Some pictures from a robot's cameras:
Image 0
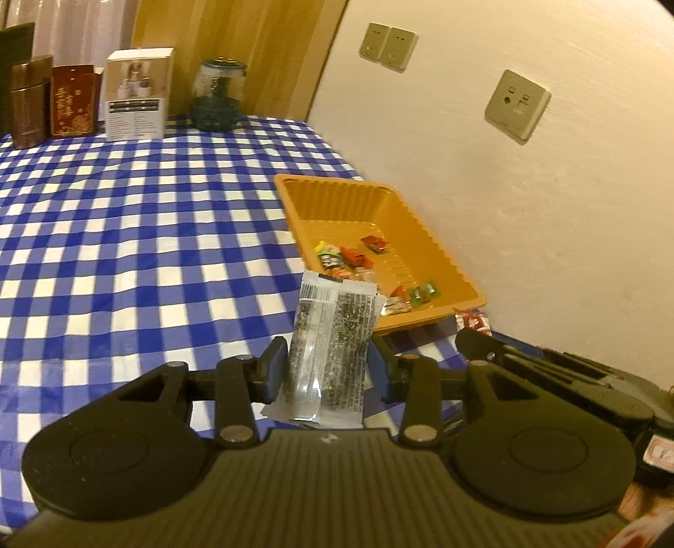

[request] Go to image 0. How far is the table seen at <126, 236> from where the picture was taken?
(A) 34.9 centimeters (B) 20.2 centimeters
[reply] (A)
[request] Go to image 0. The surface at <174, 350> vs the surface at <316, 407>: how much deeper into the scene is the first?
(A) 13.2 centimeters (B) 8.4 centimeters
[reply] (A)
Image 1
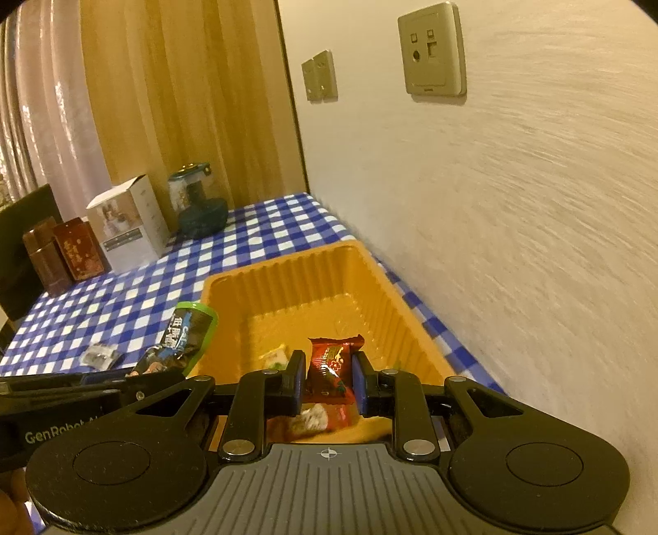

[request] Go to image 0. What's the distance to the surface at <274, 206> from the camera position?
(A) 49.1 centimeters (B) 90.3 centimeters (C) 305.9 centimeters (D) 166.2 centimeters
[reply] (A)
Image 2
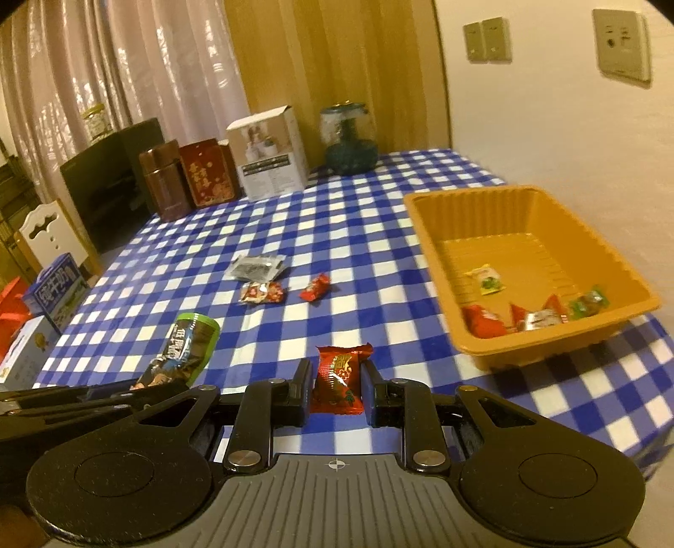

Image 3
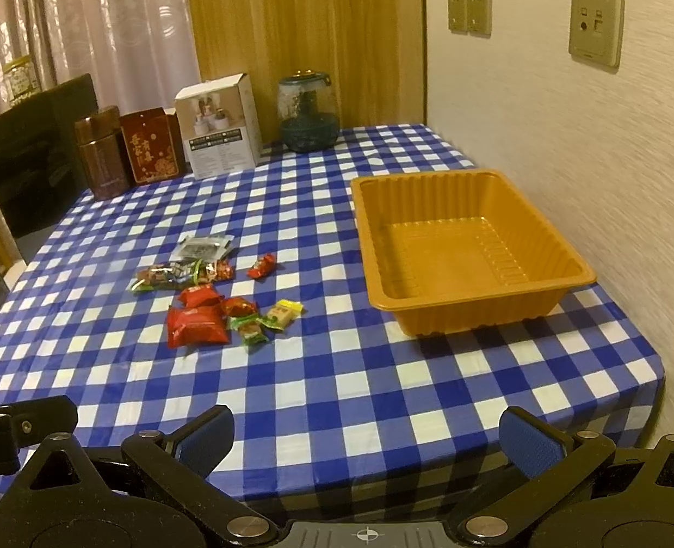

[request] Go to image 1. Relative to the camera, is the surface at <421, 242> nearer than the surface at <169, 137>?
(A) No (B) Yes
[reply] (B)
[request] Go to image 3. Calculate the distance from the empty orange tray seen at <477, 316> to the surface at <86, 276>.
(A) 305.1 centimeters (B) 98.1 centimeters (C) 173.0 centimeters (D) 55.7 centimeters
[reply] (D)
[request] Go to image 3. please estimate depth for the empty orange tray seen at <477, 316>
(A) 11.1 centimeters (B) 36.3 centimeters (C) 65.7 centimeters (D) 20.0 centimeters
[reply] (B)
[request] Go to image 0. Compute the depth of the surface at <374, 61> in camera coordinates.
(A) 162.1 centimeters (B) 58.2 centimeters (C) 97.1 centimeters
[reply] (B)
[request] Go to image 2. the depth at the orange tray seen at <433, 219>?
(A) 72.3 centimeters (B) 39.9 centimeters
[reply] (B)
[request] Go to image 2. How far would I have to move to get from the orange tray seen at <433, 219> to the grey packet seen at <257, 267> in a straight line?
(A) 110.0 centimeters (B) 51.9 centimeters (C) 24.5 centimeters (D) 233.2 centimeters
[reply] (C)
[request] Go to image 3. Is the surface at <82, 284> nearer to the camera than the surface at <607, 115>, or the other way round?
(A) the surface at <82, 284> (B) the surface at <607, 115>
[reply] (B)
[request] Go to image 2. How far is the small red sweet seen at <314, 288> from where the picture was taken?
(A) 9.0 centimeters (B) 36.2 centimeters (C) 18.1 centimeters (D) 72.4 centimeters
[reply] (B)
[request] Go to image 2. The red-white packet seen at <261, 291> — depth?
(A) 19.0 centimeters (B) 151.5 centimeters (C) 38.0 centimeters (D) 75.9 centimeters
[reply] (C)
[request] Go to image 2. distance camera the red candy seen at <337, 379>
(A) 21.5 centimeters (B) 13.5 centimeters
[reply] (B)
